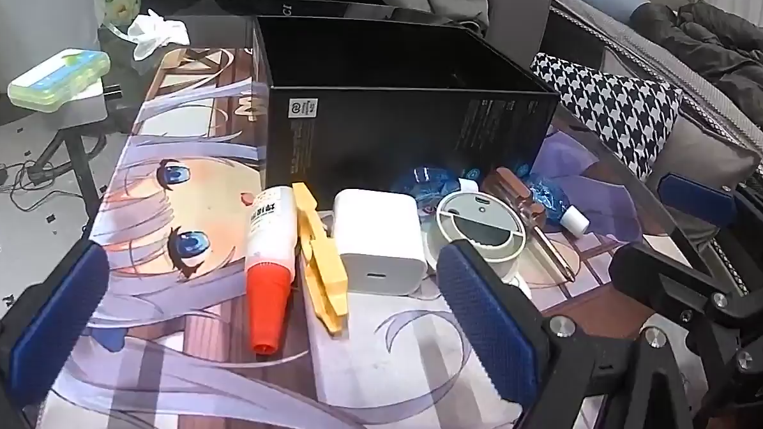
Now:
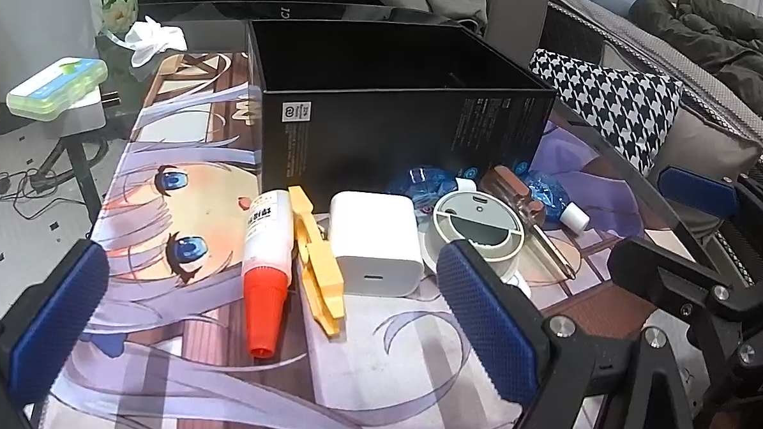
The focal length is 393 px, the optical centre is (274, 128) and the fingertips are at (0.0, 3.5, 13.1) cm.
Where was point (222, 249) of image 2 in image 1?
[224, 245]
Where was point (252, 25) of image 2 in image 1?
[257, 20]
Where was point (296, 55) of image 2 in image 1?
[302, 52]
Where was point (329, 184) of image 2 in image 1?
[333, 181]
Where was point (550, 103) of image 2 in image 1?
[553, 106]
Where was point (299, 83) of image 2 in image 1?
[304, 80]
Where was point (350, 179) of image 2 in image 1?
[355, 177]
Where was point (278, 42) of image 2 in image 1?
[283, 38]
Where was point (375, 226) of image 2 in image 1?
[379, 225]
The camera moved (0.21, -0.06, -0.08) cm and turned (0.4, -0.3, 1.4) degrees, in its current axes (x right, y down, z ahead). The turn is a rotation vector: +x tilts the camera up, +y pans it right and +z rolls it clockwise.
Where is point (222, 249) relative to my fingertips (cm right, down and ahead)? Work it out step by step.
In image 1: (224, 245)
Lens distortion: small
Corrected for the turn = (224, 245) rotated by (-0.4, 0.3, -1.4) degrees = (229, 249)
Disparity in x = 229 - 222 = 7 px, too small to triangulate
Depth by eye: about 18.8 cm
Right of the camera: about -2.6 cm
Down from the camera: about 6.1 cm
From the fingertips = (right, down, depth) - fingertips = (-2.6, 6.1, 18.8) - (0.0, 3.5, 13.1) = (-2.6, 2.6, 5.7) cm
Is that point where the fingertips would close? no
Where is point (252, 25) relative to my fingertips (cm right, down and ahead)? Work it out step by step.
In image 1: (257, 20)
Lens distortion: small
Corrected for the turn = (257, 20) rotated by (-0.4, 0.3, -1.4) degrees = (256, 23)
Disparity in x = 256 - 252 = 4 px, too small to triangulate
Depth by eye: about 25.9 cm
Right of the camera: about -1.5 cm
Down from the camera: about -7.0 cm
From the fingertips = (right, down, depth) - fingertips = (-1.5, -7.0, 25.9) - (0.0, 3.5, 13.1) = (-1.5, -10.5, 12.8) cm
Is that point where the fingertips would close? no
